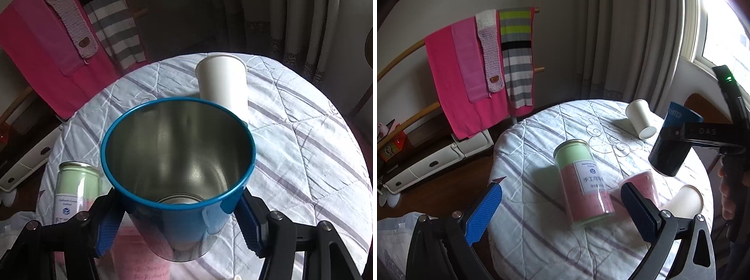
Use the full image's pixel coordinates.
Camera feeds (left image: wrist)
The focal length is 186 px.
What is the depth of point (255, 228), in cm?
7.0
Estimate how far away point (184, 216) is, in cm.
7.1
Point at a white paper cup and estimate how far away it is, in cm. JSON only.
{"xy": [224, 83], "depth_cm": 21.3}
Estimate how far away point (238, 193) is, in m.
0.08
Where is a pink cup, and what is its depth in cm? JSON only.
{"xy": [143, 267], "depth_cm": 14.2}
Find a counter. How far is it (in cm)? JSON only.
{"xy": [317, 155], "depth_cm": 18.9}
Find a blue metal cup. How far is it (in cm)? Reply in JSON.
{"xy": [179, 177], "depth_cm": 14.0}
